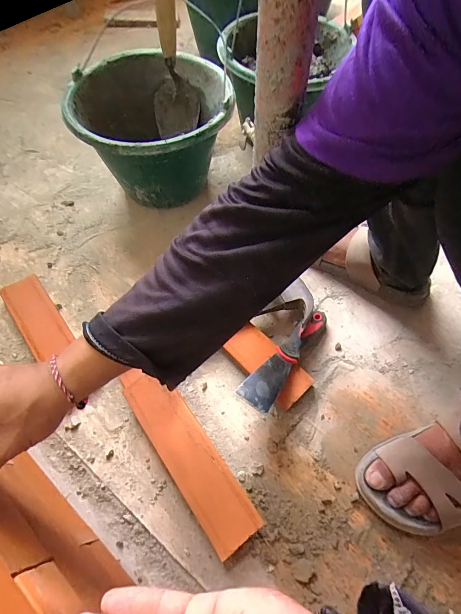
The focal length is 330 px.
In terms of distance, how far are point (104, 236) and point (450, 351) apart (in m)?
0.606

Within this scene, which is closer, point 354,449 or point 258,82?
point 258,82

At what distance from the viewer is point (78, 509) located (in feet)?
1.341

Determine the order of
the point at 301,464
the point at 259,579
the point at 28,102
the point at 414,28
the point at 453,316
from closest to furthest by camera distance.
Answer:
the point at 414,28 < the point at 259,579 < the point at 301,464 < the point at 453,316 < the point at 28,102

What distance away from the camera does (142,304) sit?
27.7 cm

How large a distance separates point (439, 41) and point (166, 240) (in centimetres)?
48.0

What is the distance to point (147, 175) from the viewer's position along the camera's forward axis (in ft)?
1.719

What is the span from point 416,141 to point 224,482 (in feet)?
1.221

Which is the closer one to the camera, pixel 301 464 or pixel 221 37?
pixel 301 464

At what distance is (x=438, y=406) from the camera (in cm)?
46.5

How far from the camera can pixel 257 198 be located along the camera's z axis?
26.2 cm

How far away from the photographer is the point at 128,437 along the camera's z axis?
441mm

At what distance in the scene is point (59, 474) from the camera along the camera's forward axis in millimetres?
424

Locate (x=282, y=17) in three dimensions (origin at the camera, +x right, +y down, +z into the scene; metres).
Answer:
(0.034, -0.193, 0.221)

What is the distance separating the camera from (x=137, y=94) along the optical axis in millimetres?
549

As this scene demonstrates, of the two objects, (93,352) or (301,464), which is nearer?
(93,352)

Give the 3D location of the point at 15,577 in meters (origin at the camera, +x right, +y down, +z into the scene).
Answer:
(-0.150, 0.190, 0.232)

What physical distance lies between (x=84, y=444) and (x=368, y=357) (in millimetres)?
421

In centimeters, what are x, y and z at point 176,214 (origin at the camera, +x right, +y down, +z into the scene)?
(-10.3, -17.8, 63.4)

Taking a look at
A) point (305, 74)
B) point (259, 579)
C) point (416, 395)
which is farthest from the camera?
point (416, 395)

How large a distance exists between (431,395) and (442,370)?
47mm

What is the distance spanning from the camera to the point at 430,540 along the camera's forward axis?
39.0 centimetres

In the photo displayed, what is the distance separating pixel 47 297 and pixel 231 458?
358mm
